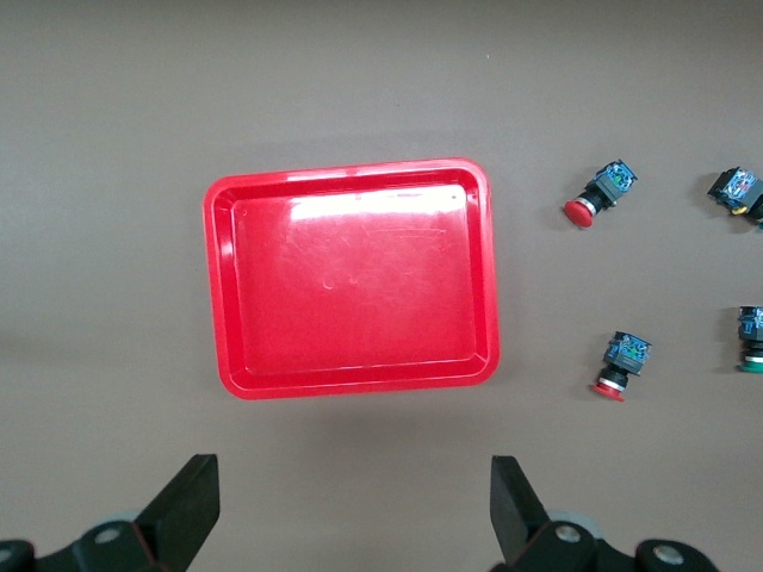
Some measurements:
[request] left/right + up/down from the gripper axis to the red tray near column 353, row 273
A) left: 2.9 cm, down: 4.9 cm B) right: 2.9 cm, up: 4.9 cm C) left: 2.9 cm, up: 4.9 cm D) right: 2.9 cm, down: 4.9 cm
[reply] C
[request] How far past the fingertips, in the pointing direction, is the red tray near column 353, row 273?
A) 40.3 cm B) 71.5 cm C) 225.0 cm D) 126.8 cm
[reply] A
